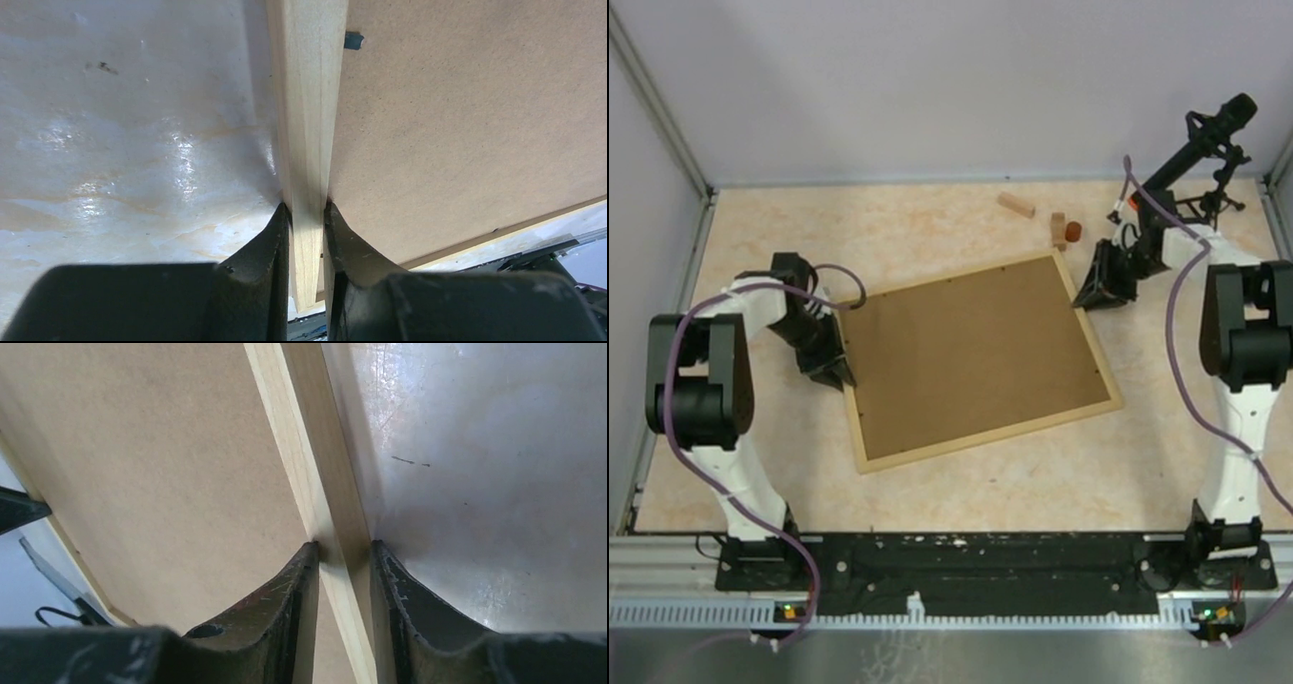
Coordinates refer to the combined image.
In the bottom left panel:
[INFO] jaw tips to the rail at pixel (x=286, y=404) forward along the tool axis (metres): 0.019
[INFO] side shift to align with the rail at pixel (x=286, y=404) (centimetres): left by 1.7
